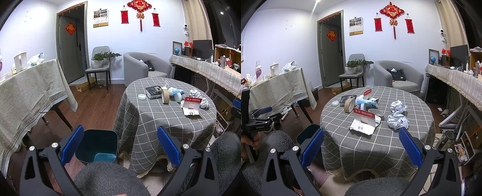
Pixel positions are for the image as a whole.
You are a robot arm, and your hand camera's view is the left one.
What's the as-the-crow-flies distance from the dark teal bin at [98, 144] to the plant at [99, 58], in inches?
Estimated: 49.1 in.

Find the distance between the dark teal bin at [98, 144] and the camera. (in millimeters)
Roughly 607 mm.

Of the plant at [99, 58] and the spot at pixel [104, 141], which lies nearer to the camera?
The spot at pixel [104, 141], it seems.

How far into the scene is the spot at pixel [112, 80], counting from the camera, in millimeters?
Roughly 1962 mm.

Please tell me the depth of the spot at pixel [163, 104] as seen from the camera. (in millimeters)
The spot at pixel [163, 104] sits about 318 mm away.

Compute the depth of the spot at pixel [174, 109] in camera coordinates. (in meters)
Approximately 0.286 m.

